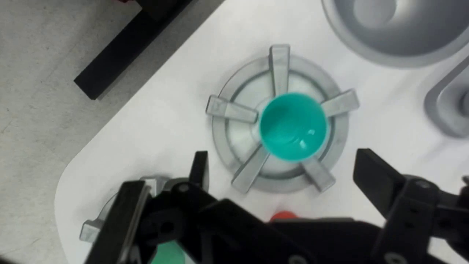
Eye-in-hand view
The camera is 0.270 m above the work surface.
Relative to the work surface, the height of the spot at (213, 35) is 0.000 m.
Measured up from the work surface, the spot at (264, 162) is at 0.015 m.
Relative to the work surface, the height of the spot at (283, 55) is 0.020 m.
